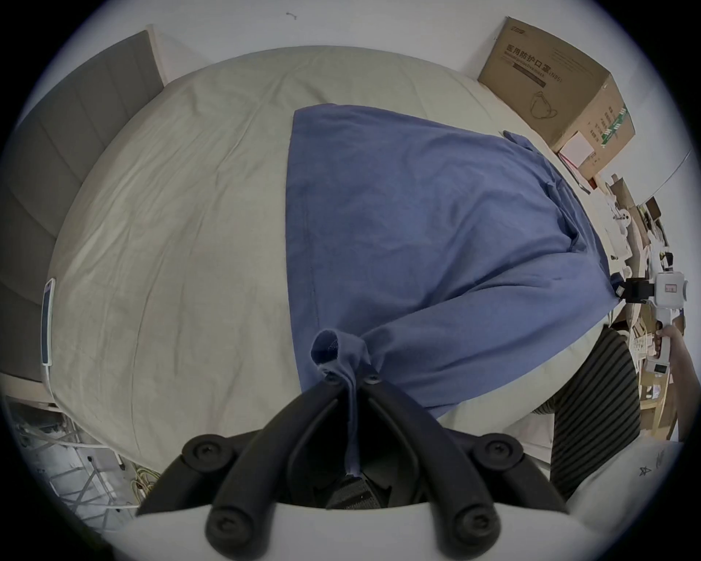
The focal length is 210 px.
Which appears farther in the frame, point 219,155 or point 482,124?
point 482,124

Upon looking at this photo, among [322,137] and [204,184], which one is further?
[322,137]

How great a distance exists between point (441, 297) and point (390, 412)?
11.9 cm

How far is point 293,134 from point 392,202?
14.7cm

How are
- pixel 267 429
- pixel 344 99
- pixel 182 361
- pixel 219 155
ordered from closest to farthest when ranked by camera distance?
pixel 267 429
pixel 182 361
pixel 219 155
pixel 344 99

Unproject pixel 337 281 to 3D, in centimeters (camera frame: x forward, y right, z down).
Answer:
(15.6, -1.0, 0.0)

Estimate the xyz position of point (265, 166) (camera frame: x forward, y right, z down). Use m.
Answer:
(0.179, -0.087, -0.117)

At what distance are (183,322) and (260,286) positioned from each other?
3.06 inches

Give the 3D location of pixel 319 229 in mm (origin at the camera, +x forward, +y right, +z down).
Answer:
(171, -27, -44)

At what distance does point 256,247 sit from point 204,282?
52 millimetres

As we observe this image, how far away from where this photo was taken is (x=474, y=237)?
0.609 ft

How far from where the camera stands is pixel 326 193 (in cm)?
18.0

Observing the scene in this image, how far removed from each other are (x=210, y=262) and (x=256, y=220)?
53mm

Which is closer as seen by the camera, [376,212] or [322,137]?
[376,212]

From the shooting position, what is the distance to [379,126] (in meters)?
0.214

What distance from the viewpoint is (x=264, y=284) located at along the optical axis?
0.149 meters

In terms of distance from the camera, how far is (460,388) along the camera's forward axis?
0.132 m

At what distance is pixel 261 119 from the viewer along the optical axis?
21.0 centimetres

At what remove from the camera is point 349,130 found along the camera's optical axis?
0.679 ft

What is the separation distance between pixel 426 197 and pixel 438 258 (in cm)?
6.8

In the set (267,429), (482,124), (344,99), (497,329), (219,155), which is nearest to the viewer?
(267,429)

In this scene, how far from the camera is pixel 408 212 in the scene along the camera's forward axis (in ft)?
0.605

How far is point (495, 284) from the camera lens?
6.52 inches
